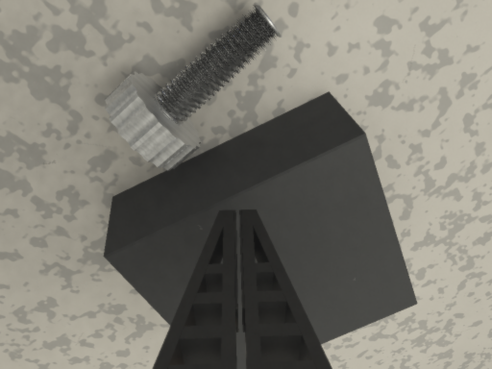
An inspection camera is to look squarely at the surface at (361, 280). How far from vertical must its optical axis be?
About 0°
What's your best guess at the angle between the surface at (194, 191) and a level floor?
About 90°
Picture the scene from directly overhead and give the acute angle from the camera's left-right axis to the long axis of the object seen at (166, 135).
About 39°
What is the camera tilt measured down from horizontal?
About 55°
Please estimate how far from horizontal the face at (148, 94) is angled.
About 90°
